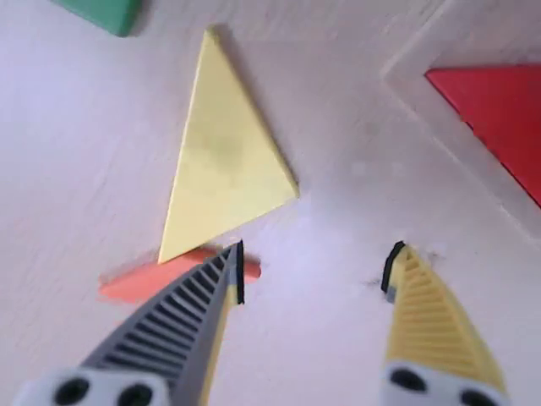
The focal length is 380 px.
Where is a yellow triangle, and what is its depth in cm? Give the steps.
Location: (233, 177)
Edge pixels: (182, 145), (286, 166)
Size in the image = √((286 − 182)² + (166 − 145)²) = 106 px
Physical size ≈ 3.9 cm
Depth = focal length × physical size / size in the image = 380 × 3.9 / 106 = 14.0 cm
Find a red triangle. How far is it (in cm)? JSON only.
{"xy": [496, 99], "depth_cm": 13.3}
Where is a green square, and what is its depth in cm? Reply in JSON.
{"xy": [115, 16], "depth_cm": 12.0}
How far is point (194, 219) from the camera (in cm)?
15.5
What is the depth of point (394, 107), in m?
0.134
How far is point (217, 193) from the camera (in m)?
0.150
